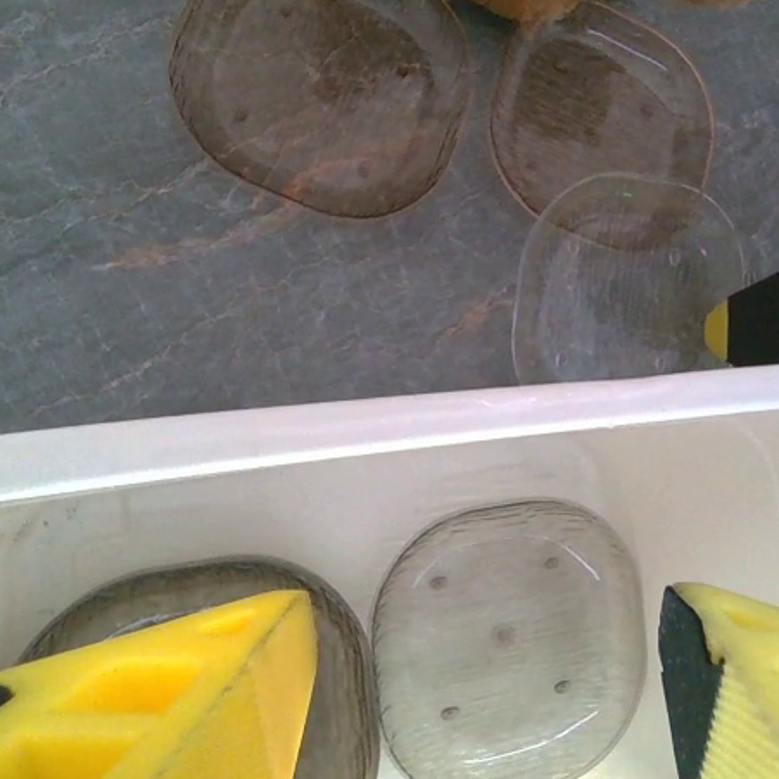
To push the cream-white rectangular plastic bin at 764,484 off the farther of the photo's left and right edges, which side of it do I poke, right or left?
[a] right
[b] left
a
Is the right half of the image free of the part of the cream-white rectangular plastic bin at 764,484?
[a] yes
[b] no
b
